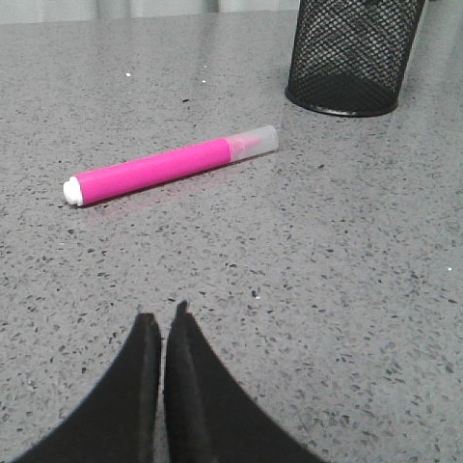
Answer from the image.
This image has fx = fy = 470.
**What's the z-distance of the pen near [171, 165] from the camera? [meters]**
About 0.255 m from the camera.

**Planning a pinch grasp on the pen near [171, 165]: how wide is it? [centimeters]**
Best guess: 1.6 cm.

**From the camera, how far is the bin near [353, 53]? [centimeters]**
31.8 cm from the camera.

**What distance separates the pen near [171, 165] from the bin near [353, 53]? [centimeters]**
Somewhere around 15.9 cm.

